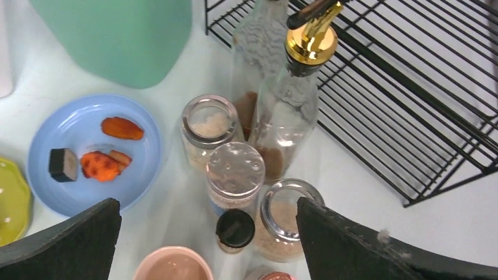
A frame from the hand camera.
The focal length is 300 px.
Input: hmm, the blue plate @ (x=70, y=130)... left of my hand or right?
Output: Should be left.
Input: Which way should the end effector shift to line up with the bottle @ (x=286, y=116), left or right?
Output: I'd say right.
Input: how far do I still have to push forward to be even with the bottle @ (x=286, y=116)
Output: Approx. 122 mm.
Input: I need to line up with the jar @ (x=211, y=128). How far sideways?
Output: 3 mm to the right, more or less.
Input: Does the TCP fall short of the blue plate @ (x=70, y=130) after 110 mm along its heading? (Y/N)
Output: Y.
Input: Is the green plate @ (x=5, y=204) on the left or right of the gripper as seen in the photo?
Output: Left, no doubt.
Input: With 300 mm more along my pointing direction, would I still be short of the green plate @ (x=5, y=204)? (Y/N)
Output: N.
